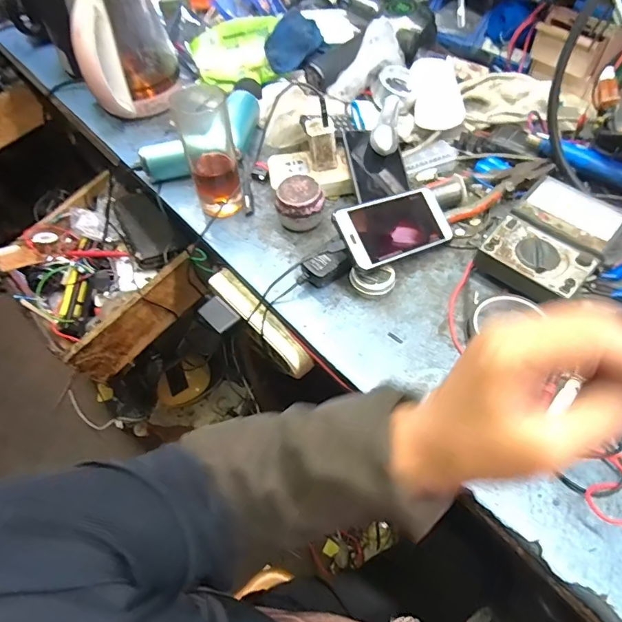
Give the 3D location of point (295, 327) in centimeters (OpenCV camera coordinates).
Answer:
(-1.7, 1.8, 49.2)

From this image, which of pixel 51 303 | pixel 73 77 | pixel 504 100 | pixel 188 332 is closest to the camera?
pixel 504 100

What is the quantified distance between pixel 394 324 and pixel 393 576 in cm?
69.1

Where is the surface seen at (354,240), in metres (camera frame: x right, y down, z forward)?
(0.049, -0.079, 0.490)

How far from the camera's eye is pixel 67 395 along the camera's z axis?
1.372m

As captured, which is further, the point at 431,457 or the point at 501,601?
the point at 501,601

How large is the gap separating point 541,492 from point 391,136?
1.441 feet

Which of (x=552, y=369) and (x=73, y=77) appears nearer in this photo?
(x=552, y=369)

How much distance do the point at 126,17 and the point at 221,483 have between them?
2.409 ft

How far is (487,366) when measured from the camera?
0.728 feet

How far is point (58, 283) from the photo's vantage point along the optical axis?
75.9cm

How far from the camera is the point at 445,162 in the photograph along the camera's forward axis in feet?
2.043

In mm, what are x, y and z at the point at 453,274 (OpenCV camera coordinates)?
(173, -45, 530)

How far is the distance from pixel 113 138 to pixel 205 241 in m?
0.320

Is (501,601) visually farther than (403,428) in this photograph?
Yes

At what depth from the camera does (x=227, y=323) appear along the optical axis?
0.549m

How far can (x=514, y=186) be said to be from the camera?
22.90 inches

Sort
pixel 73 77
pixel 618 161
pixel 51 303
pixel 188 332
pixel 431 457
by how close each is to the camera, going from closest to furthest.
pixel 431 457, pixel 618 161, pixel 51 303, pixel 73 77, pixel 188 332

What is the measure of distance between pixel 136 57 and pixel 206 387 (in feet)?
2.567

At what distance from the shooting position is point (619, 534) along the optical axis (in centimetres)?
35.7

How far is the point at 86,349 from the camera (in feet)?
2.147

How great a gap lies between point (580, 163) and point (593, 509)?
44.0cm

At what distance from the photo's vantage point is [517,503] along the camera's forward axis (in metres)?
0.376
